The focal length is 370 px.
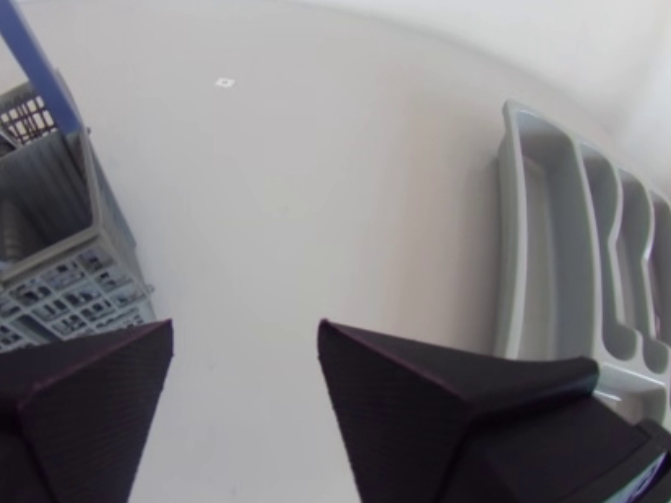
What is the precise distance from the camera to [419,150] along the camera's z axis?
0.34 metres

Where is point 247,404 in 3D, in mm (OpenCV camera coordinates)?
(-49, 93, 204)

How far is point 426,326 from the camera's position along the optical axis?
25.1cm

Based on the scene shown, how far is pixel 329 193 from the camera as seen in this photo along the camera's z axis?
29.5cm

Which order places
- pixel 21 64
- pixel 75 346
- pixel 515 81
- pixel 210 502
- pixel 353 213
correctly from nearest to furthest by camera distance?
pixel 75 346, pixel 21 64, pixel 210 502, pixel 353 213, pixel 515 81

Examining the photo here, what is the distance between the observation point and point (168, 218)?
0.844 ft

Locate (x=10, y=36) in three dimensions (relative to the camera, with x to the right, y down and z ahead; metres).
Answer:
(-0.118, -0.084, 0.081)

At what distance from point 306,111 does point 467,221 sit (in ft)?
0.60

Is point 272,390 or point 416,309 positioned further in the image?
point 416,309

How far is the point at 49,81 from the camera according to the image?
0.353 feet

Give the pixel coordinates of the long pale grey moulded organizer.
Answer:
[590,252]

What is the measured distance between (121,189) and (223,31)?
29.1 centimetres

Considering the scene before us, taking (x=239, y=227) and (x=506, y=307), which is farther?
(x=239, y=227)

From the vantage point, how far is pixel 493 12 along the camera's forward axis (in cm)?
44.9

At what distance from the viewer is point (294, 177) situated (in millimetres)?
297

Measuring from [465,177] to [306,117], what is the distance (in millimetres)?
163

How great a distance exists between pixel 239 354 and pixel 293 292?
0.181 ft

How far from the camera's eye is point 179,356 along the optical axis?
20.9 cm
